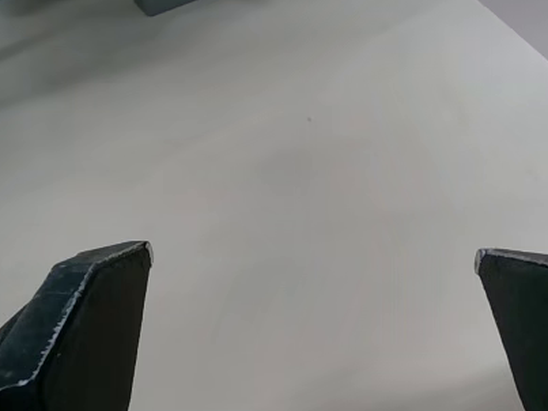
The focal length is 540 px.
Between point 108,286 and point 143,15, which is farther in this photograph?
point 143,15

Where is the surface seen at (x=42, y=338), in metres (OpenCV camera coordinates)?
(-0.027, 0.016, 0.062)

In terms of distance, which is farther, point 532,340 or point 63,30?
point 63,30

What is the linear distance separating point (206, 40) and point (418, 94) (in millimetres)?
107

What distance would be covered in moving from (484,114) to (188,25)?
15.1cm

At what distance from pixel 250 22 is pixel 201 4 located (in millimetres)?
28

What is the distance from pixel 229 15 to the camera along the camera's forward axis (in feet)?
0.92

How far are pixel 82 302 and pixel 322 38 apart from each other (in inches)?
9.22

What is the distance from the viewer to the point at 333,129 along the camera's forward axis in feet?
0.78

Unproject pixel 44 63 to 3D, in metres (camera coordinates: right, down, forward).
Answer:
(-0.106, -0.066, 0.251)

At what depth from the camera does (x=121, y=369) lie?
8.0 cm

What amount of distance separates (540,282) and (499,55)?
230 millimetres

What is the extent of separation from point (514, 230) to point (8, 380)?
0.640 ft

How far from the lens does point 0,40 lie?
25.6 centimetres

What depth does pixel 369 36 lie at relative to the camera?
0.917 ft

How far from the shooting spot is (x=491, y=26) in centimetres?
29.2

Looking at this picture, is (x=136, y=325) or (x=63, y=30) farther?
(x=63, y=30)

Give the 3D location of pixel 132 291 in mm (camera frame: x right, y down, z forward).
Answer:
(-24, 15, 90)

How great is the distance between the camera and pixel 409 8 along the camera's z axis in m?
0.30

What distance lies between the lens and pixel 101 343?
7.2cm

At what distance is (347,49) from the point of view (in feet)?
0.89
